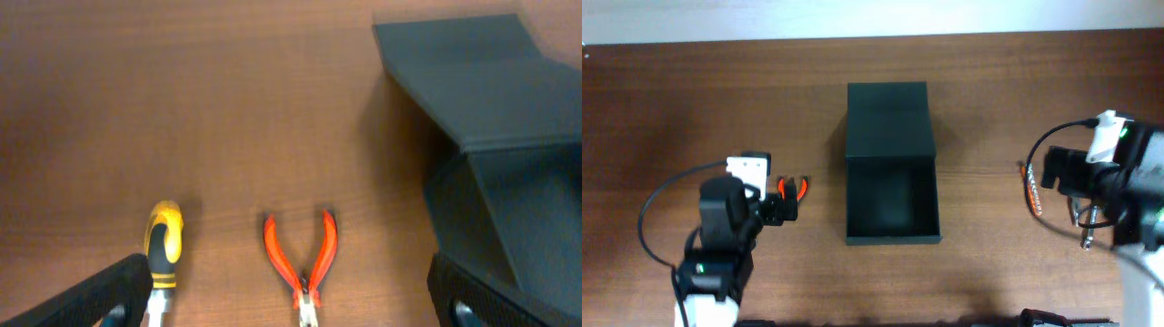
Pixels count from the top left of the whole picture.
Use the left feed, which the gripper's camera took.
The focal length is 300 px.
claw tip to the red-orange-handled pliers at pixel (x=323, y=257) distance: 17.2 centimeters.
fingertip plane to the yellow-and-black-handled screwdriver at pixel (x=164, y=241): 12.4 centimeters.
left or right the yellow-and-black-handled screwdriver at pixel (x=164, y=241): Left.
